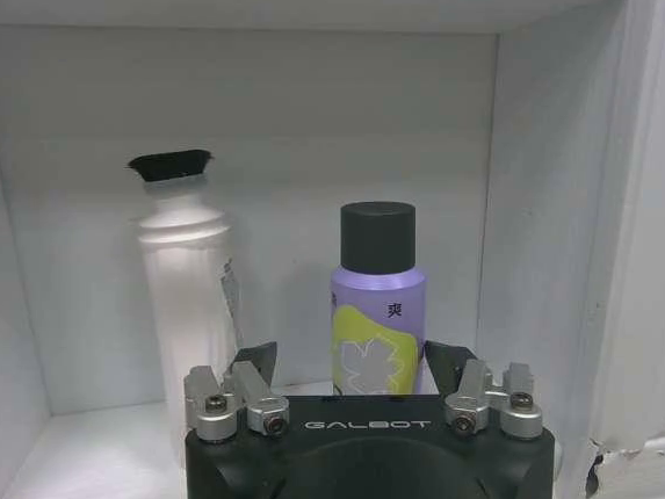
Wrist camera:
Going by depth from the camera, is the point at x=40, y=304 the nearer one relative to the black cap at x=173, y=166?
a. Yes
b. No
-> b
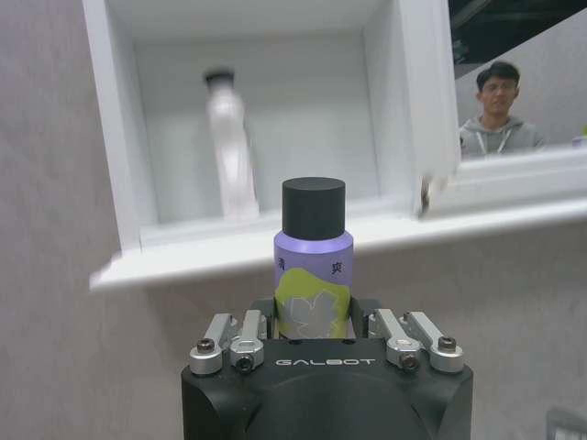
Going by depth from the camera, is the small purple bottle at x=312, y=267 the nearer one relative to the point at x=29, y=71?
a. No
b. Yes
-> b
